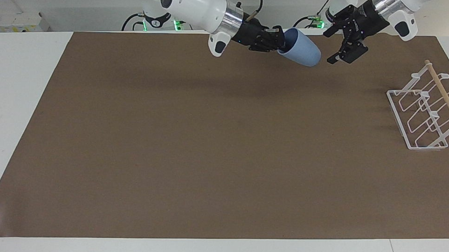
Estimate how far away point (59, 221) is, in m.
0.80
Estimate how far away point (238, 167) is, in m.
0.90
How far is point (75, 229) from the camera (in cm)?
78.7
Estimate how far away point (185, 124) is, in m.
0.98
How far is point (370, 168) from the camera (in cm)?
89.7
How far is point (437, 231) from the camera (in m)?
0.80
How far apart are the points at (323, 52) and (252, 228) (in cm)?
73.1
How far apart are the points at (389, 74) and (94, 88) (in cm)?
112.0
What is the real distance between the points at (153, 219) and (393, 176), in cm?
72.7
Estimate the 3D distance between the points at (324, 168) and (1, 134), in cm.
106.0
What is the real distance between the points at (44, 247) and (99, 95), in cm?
48.7
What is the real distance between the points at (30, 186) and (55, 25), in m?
1.47
